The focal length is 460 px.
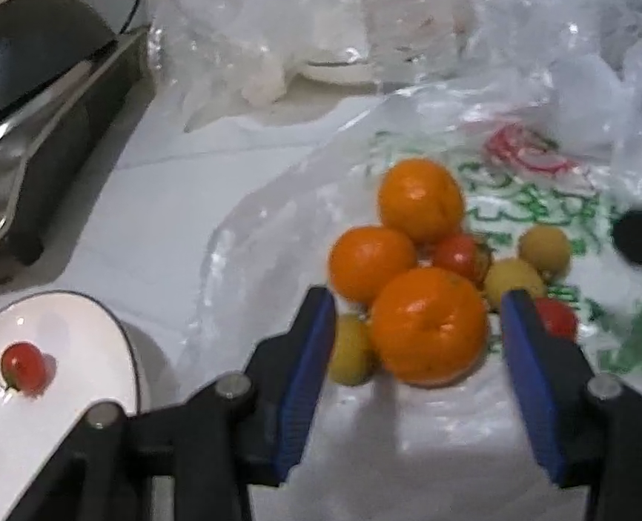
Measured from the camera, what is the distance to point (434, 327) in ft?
0.499

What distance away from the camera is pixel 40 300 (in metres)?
0.225

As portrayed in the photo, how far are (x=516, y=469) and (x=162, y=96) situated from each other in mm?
527

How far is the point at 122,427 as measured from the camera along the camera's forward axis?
0.076 meters

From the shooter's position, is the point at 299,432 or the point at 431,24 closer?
the point at 299,432

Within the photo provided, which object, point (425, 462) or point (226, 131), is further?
point (226, 131)

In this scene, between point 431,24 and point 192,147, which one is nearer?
point 431,24

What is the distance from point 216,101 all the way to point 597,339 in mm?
368

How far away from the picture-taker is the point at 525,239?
0.186 metres

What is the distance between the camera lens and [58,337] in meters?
0.222

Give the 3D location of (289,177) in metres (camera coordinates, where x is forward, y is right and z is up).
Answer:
(0.223, -0.016, 0.041)

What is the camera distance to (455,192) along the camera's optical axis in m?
0.206

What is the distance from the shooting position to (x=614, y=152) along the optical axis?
0.622 ft

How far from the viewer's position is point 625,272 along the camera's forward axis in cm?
17.7

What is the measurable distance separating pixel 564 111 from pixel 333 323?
0.171 m

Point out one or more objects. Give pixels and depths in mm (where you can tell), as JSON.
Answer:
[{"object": "black wok", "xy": [10, 64]}, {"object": "flattened plastic bag", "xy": [566, 197], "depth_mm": 215}, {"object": "white plate", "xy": [75, 339], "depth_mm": 217}]

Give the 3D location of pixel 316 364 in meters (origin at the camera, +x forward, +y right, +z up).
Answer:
(0.103, -0.002, -0.024)
